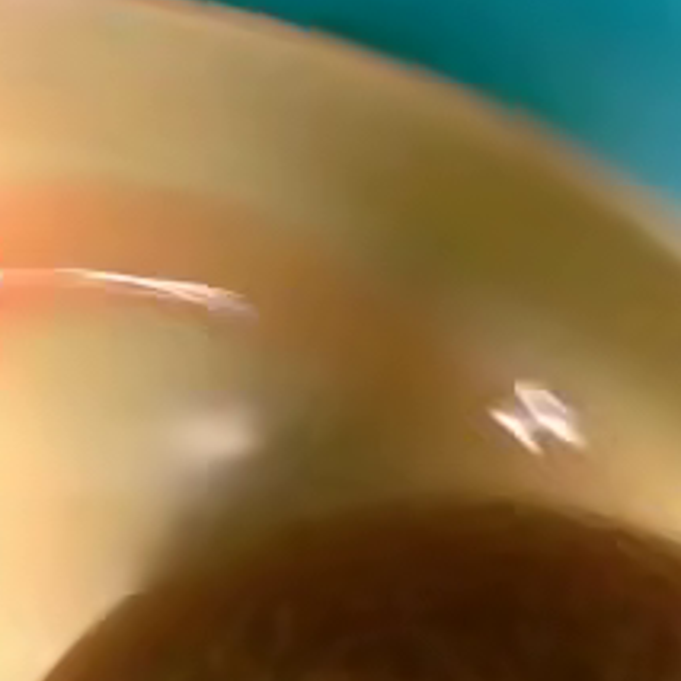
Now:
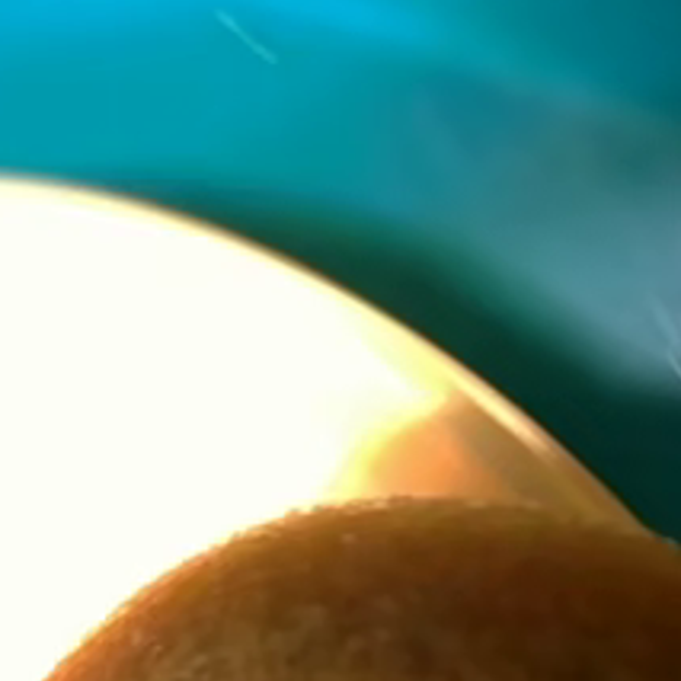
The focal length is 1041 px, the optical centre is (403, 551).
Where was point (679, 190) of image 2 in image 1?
out of view
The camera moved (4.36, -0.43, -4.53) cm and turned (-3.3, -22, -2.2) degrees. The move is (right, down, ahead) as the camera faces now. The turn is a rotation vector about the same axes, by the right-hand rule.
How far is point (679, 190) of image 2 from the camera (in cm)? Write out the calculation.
Same point in image 1: out of view, so can't triangulate
Estimated depth ≈ 10.1 cm
